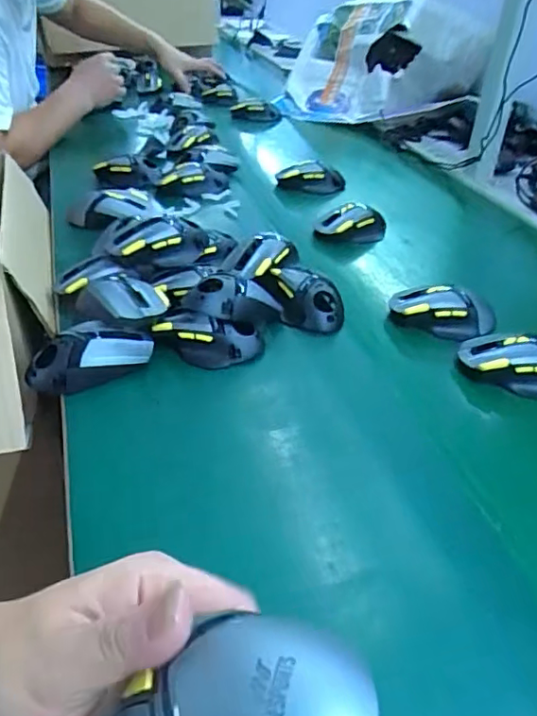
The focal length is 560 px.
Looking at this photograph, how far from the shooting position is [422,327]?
1.998 ft

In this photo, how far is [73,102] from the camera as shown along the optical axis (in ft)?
3.29

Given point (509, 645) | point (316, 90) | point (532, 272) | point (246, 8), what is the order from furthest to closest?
point (246, 8) → point (316, 90) → point (532, 272) → point (509, 645)

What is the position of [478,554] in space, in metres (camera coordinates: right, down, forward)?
(0.156, 0.145, 0.413)

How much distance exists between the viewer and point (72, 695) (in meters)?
0.19

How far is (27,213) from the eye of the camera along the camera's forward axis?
0.83 metres

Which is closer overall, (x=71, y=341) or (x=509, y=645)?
(x=509, y=645)

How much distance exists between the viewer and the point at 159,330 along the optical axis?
55.7 centimetres

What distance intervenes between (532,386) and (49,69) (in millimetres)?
1639

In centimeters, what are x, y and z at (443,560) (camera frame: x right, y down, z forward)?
(12.8, 14.7, 40.6)

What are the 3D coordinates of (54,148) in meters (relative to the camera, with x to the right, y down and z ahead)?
(-0.427, -0.417, 1.112)

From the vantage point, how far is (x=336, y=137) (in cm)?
122.0

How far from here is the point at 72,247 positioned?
787 millimetres

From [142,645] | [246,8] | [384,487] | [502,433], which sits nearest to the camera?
[142,645]

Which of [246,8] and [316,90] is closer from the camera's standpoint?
[316,90]

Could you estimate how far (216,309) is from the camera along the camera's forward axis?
0.54 m

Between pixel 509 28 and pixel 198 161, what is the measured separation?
0.52 meters

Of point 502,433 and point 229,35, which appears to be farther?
point 229,35

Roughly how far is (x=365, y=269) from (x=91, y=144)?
0.76 m

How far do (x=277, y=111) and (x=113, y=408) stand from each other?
96.1 centimetres

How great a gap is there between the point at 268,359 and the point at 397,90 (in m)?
0.93

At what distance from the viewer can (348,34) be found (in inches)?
49.59

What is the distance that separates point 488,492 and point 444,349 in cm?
17.5
